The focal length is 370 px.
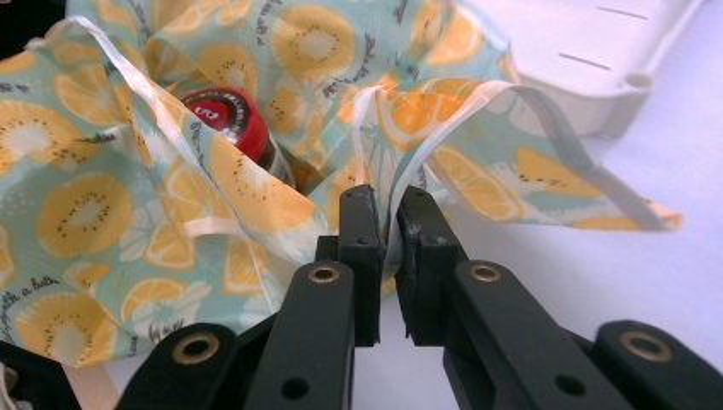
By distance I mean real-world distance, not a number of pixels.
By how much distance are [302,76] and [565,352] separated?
0.200 metres

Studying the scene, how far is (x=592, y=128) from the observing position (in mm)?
222

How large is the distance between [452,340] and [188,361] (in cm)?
4.8

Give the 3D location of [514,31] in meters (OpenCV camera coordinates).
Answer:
(0.124, -0.140, 0.298)

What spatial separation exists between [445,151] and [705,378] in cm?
9.8

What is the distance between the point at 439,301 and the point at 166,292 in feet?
0.442

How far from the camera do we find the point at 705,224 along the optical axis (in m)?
0.190

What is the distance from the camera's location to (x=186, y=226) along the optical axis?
0.474 feet

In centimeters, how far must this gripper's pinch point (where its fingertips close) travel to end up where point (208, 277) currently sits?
9.4

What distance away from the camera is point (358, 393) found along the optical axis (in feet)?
0.585

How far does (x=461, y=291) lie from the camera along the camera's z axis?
0.222ft

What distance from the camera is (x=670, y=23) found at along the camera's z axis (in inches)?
10.60

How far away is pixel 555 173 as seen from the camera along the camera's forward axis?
127mm

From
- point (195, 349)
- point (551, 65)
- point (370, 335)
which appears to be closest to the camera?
point (195, 349)

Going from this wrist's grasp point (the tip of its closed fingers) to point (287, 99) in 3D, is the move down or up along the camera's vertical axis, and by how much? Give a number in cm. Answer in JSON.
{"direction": "up", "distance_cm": 6.9}

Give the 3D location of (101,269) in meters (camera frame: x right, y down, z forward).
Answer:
(-0.120, 0.030, 0.171)

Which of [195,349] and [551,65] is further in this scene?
[551,65]

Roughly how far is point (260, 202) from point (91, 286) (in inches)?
4.47

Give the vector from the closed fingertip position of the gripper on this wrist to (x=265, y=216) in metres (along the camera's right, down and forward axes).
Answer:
(-0.038, -0.003, 0.001)

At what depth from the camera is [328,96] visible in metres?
0.212

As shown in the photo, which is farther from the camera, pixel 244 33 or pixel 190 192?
pixel 244 33

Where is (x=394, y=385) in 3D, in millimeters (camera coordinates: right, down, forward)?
(16, 87, 177)

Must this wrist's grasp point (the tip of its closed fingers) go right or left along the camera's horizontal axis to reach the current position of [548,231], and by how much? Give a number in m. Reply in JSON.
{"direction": "right", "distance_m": 0.095}

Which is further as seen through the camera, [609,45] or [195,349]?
[609,45]

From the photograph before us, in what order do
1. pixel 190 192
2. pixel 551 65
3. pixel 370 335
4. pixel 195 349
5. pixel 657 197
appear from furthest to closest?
pixel 551 65, pixel 657 197, pixel 190 192, pixel 370 335, pixel 195 349

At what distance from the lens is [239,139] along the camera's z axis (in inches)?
7.29

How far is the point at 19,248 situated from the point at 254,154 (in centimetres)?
10.5
